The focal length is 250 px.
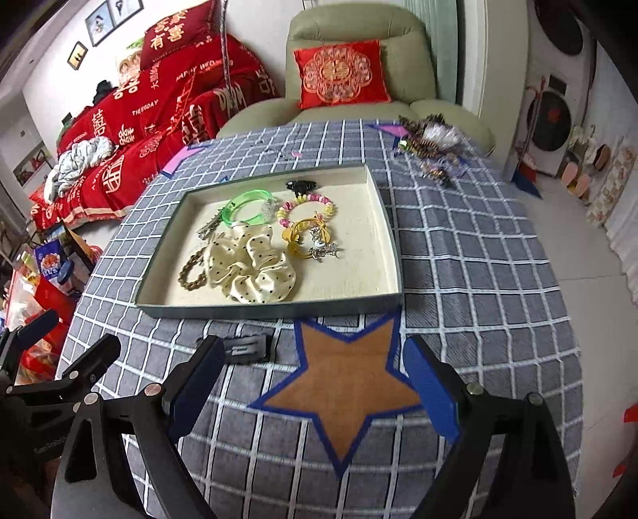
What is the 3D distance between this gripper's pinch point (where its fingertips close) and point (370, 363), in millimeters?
97

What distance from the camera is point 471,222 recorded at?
27.6 centimetres

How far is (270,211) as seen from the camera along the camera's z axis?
0.319m

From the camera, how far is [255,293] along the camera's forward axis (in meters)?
0.238

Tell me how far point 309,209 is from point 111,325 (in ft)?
1.099

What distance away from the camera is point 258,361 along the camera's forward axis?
21.6 centimetres

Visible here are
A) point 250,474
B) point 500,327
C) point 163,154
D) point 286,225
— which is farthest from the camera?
point 163,154

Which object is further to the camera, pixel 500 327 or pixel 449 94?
pixel 449 94

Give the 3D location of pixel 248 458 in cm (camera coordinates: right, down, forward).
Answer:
(-5.5, 16.0, 16.3)

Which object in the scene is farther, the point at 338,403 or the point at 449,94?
the point at 449,94

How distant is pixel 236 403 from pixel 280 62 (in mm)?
1844

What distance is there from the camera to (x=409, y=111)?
0.781 meters

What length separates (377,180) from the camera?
34.5cm

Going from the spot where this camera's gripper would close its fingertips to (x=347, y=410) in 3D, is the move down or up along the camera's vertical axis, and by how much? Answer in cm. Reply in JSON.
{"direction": "down", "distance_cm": 7.7}

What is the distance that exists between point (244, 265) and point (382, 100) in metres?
1.005

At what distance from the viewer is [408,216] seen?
0.963ft

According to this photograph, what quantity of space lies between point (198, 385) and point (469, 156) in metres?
0.532

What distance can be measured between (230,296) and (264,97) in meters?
1.579

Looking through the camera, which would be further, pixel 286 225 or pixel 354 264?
pixel 286 225

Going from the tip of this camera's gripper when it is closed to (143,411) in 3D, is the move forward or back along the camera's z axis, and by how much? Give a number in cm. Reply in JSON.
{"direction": "back", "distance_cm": 7.3}

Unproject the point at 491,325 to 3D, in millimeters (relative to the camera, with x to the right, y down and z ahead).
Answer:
(182, 53, 196)

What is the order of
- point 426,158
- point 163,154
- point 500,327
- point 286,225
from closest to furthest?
point 500,327, point 286,225, point 426,158, point 163,154

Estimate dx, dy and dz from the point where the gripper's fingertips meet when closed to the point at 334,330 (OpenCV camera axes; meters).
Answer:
(0.019, 0.017, 0.094)

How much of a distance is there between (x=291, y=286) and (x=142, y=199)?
450 millimetres

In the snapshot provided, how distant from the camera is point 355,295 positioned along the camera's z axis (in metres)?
0.240

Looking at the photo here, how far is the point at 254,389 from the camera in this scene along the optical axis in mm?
201

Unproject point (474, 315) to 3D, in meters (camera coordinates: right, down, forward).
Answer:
(0.164, 0.043, 0.207)
